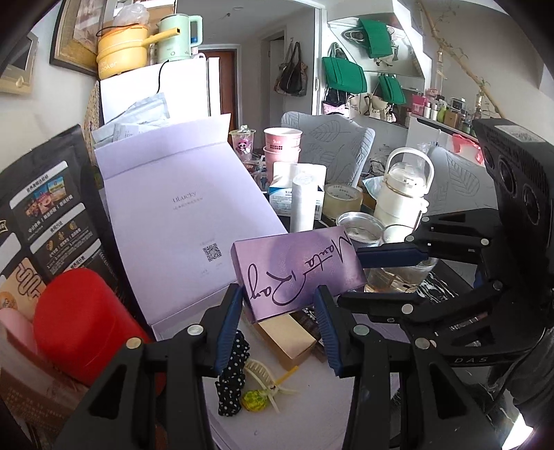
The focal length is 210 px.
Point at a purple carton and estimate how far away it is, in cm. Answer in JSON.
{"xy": [297, 270], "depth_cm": 12.9}
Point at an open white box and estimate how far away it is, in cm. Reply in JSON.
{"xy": [179, 221], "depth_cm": 25.5}
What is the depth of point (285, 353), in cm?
18.8
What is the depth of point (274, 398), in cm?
18.2
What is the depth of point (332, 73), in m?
1.348
